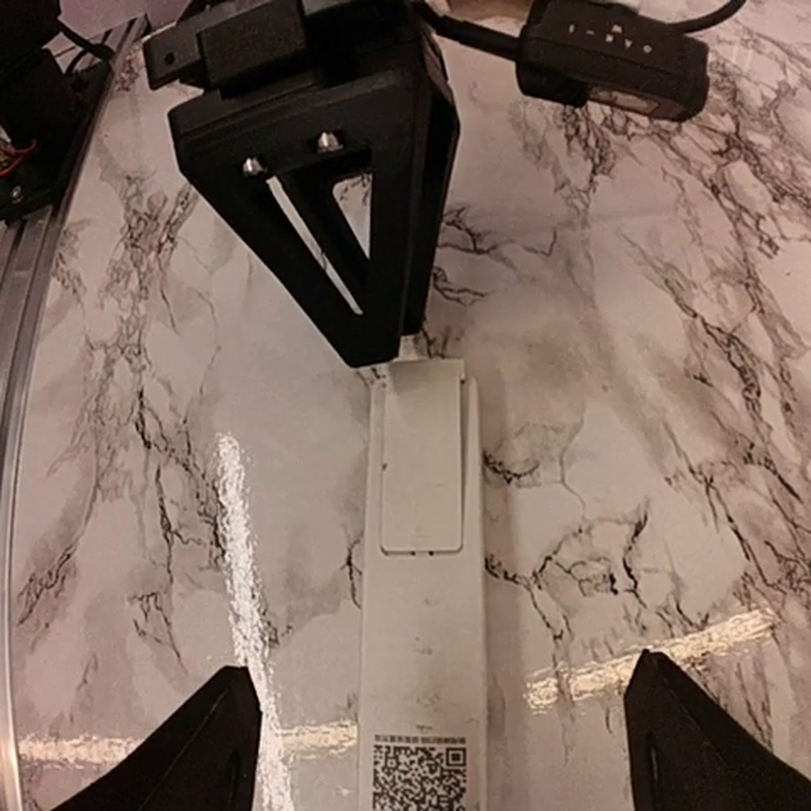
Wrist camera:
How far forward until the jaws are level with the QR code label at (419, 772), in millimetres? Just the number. 15
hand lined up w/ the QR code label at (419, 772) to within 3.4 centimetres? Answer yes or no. No.
